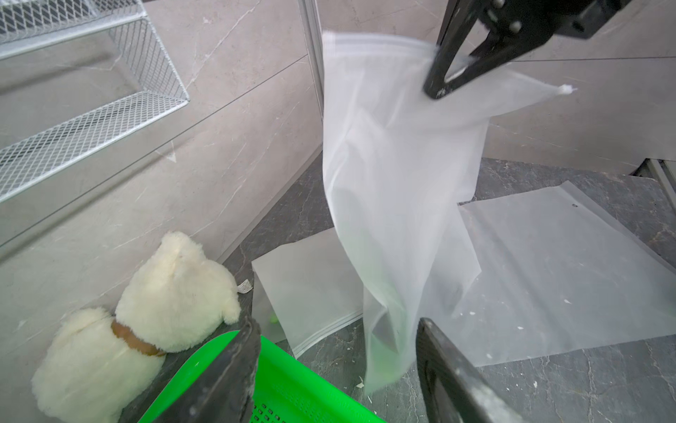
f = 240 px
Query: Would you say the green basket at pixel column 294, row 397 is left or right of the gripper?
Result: Left
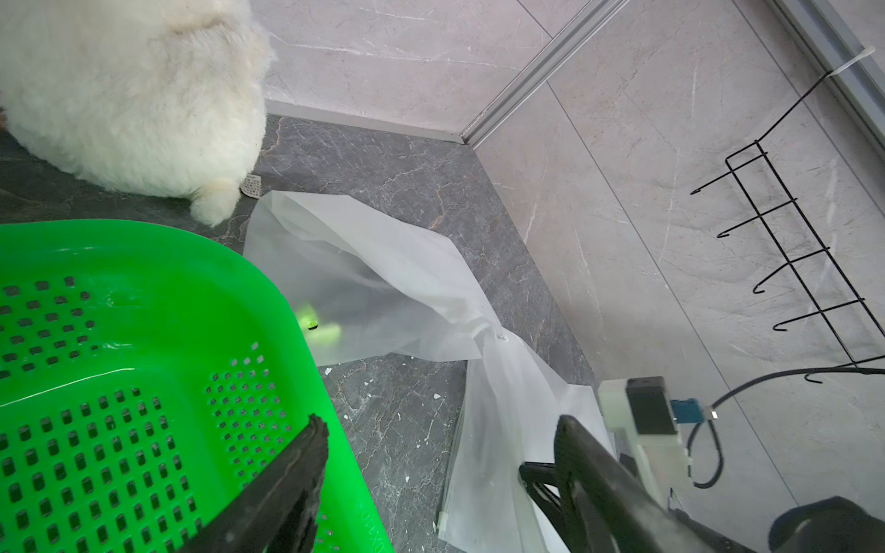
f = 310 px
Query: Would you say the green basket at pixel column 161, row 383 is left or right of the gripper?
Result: Left
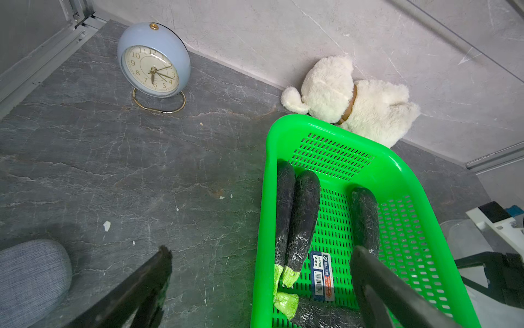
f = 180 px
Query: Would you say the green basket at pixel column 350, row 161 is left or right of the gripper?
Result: Right
